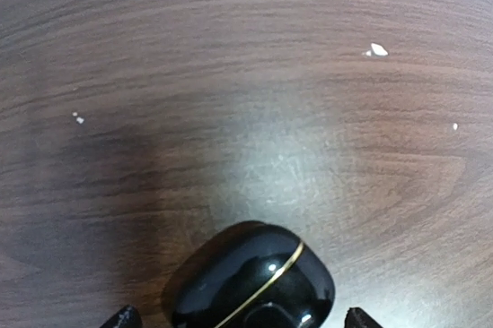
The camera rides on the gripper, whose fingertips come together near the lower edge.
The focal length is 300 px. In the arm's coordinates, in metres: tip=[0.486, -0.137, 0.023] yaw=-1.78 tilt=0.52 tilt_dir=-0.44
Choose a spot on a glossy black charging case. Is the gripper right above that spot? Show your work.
Glossy black charging case: pixel (256, 298)
Spot straight below the gripper: (242, 326)
Offset right in the image ≈ 0.002 m
Offset up in the image ≈ 0.015 m
Image right, in the arm's axes = (cos(yaw), sin(yaw)) = (cos(-1.78), sin(-1.78)) = (-0.208, -0.978)
Image up, in the arm's axes = (-sin(yaw), cos(yaw)) = (0.978, -0.208)
Move = offset right × image right + offset up × image up = 0.002 × (-0.208, -0.978) + 0.015 × (0.978, -0.208) = (0.014, -0.005) m
Goal = tip + move = (0.486, -0.137) + (0.014, -0.005) = (0.500, -0.142) m
Distance to move = √(0.014² + (-0.005)²) = 0.015 m
Lined up (within 0.02 m)? 0.015 < 0.02, so yes
